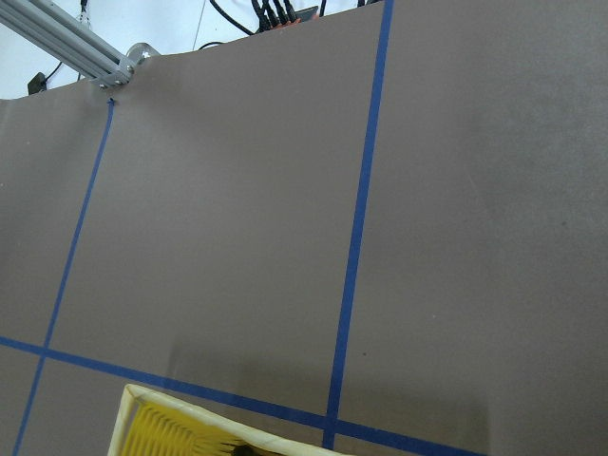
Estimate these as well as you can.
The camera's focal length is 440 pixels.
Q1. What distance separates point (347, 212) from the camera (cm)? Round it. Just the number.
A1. 39

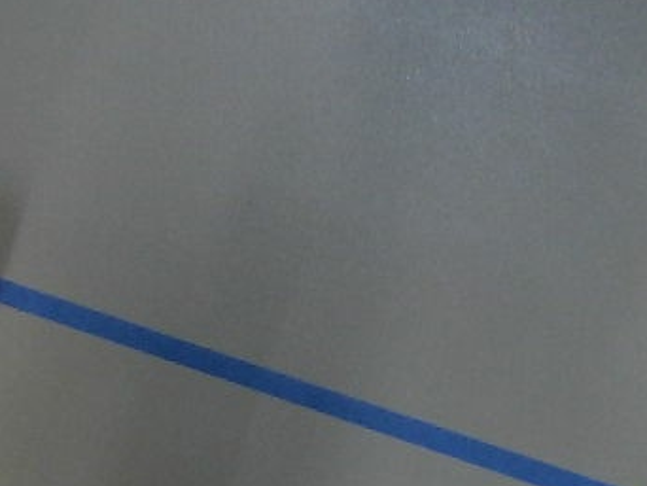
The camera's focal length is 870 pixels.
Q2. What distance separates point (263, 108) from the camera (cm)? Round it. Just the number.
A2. 37

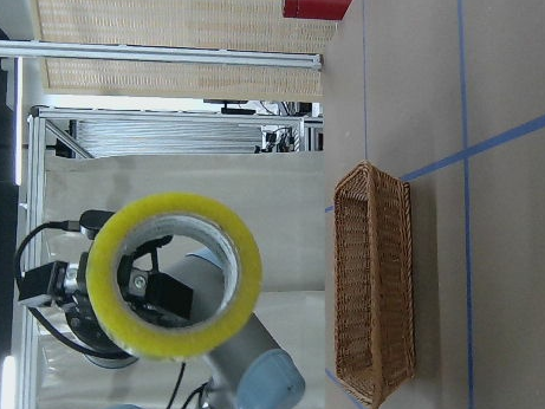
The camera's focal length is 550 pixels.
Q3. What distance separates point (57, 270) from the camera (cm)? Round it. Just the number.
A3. 49

